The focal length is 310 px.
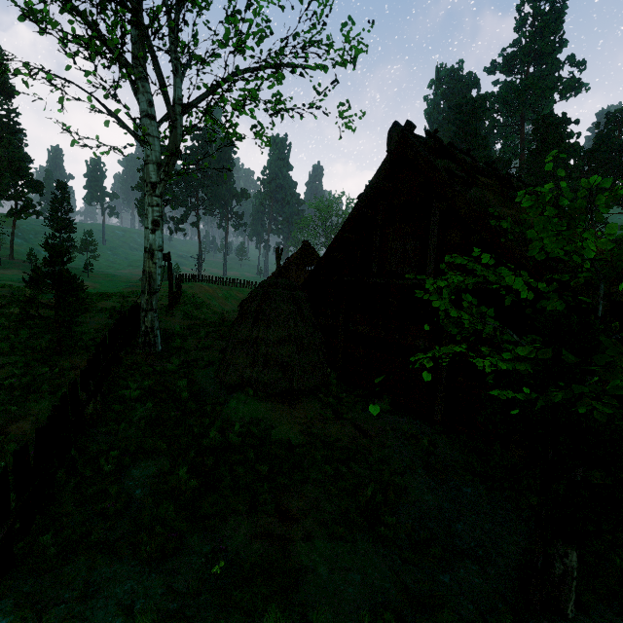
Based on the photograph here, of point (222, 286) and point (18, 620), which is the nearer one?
point (18, 620)

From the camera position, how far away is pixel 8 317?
14.3 m

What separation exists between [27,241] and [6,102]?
1548 inches

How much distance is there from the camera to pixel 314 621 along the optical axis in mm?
3373

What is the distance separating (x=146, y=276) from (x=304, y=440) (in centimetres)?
790

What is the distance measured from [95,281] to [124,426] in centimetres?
4822

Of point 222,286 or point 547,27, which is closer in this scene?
point 222,286

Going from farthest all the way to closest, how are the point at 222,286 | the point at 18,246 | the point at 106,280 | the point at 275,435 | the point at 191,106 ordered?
the point at 18,246 → the point at 106,280 → the point at 222,286 → the point at 191,106 → the point at 275,435

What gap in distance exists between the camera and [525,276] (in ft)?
10.8

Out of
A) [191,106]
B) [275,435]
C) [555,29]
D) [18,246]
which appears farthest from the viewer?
[18,246]

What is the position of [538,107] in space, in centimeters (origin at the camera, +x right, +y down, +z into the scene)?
(4679, -4198, 6412)

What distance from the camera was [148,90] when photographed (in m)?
10.1

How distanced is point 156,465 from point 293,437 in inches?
108

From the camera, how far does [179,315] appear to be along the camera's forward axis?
1909 cm

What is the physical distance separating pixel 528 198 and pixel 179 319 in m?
17.6

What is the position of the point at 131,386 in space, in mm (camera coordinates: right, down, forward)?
(-4466, 1876, 7746)

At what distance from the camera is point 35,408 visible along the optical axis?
7.50 m

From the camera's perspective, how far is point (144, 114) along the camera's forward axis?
10.1m

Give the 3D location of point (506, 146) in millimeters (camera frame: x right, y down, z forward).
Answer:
(40139, -33933, 64062)

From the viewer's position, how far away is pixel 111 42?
27.3 ft

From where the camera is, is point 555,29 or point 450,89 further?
point 450,89

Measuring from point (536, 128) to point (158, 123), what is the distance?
6313 cm

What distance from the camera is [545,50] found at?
6322cm
